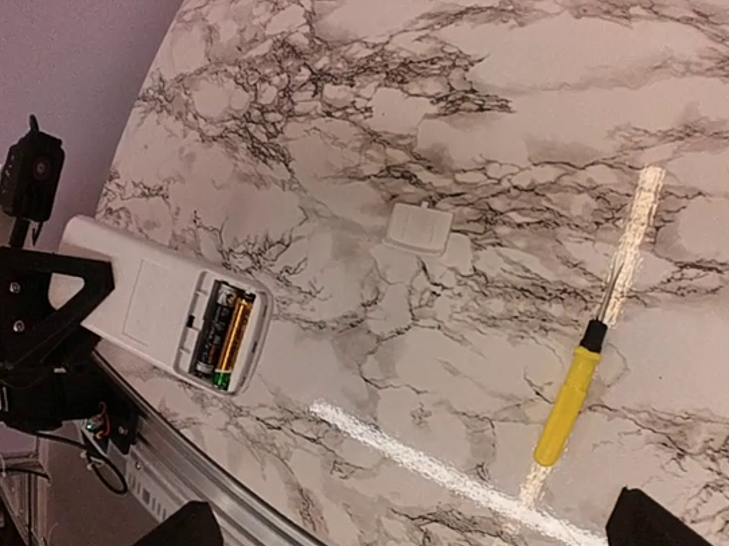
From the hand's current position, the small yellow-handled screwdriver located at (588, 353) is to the right.
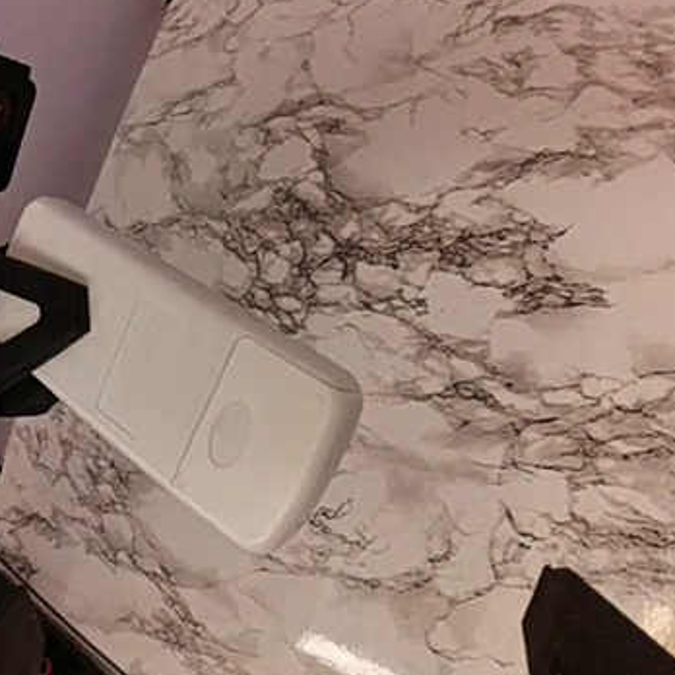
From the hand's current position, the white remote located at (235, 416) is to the left.
